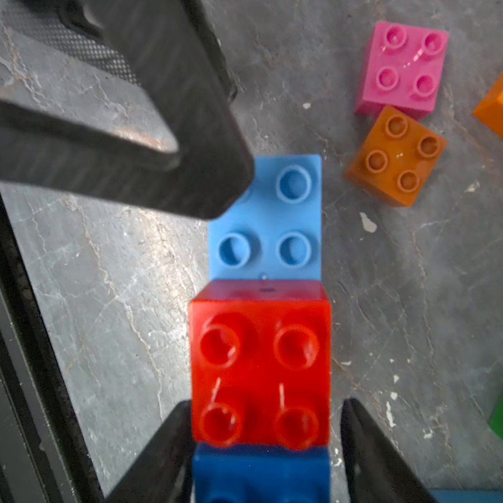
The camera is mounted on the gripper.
Q1. If the aim is to nudge the pink brick located at (400,70) so it ends up further from the light blue brick located at (265,221), should the gripper contact the pink brick located at (400,70) on its left or right side from the camera's perspective?
A1. left

Q2. Suppose the image is a map with north at the top. Is the dark blue brick located at (260,479) north of the light blue brick located at (265,221)?
A2. no

Q3. If the pink brick located at (400,70) were pushed straight away from the dark blue brick located at (260,479), which way would it move from the camera's view, left or right?
A3. right

